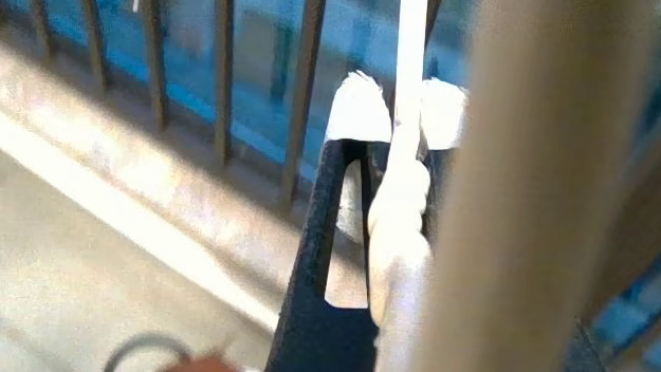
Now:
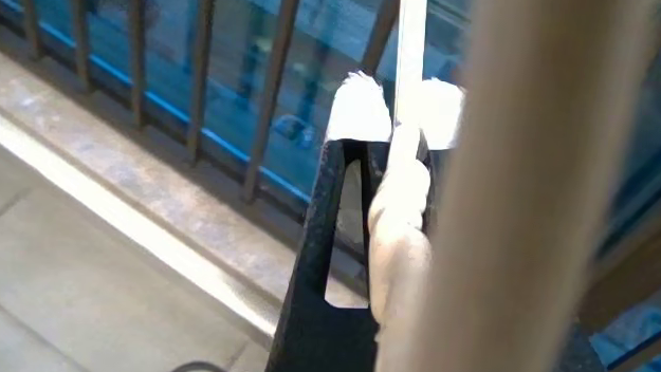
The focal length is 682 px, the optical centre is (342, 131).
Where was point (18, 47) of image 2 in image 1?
out of view
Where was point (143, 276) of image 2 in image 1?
[122, 261]
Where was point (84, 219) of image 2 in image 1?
[61, 203]
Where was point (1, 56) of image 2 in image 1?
out of view
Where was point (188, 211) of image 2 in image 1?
[159, 181]
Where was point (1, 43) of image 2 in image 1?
out of view
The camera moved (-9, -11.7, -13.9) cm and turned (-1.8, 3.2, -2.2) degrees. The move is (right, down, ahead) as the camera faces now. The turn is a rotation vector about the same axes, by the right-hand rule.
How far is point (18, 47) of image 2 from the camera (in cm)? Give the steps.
Same point in image 1: out of view, so can't triangulate
Estimated depth ≈ 138.4 cm
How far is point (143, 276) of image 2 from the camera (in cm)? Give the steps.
Same point in image 1: (122, 261)
Lens distortion: small
Without the rotation = (122, 261) rotated by (1.8, -3.2, 2.2) degrees = (76, 232)
Parallax in x = 76 − 143 = -67 px
Pixels from centre = 76 − 342 = -266 px
Depth = (focal length × move right − pixels from centre × move ahead) ÷ parallax = (682 × (-9) − (-266) × (-13.9)) ÷ (-67) = (-6138 − 3697.4) ÷ (-67) = -9835.4 ÷ (-67) = 146.8 cm
